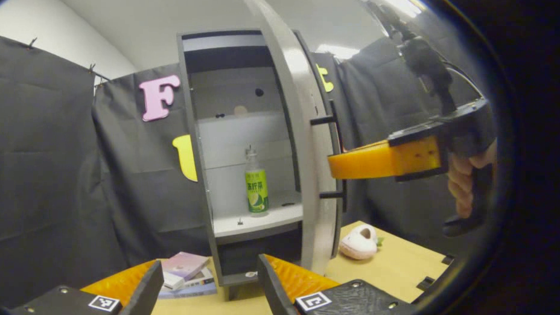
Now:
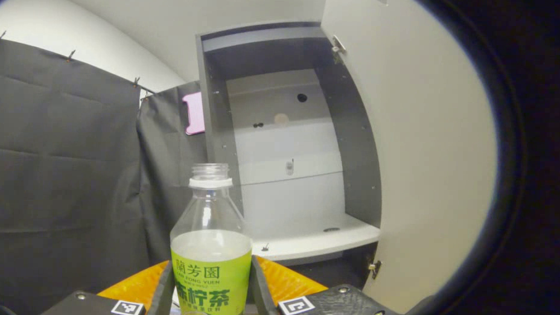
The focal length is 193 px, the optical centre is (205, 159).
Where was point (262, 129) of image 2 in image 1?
[223, 119]
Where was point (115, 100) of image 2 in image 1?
[71, 88]
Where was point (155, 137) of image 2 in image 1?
[116, 124]
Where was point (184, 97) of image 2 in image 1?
[141, 84]
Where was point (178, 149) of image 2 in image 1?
[136, 136]
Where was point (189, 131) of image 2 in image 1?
[146, 117]
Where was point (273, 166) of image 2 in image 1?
[233, 151]
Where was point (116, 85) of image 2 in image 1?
[72, 73]
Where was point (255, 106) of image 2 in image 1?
[216, 101]
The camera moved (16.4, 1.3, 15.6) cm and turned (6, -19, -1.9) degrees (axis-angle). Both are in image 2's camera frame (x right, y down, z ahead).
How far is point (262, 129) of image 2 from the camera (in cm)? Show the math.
Same point in image 1: (223, 119)
Lens distortion: too large to triangulate
Depth ~ 68.0 cm
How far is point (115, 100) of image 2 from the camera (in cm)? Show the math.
Same point in image 1: (71, 88)
Lens distortion: too large to triangulate
Depth ~ 130.8 cm
